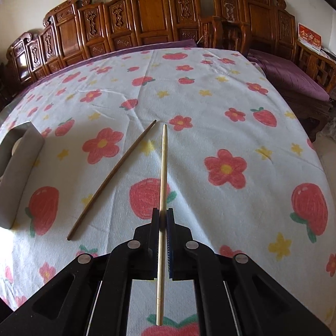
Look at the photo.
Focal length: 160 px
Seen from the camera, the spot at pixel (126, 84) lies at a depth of 324 millimeters.
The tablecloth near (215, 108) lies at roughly 250 millimeters from the camera.
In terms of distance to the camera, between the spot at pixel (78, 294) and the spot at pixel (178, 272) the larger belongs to the spot at pixel (178, 272).
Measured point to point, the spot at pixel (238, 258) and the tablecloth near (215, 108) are 240 millimeters apart.
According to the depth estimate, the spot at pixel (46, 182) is 199 millimeters from the camera.
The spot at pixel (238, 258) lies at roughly 64 millimeters from the camera.
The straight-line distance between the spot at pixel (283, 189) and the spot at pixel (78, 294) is 222 millimeters.
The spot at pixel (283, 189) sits 163 millimeters from the camera.
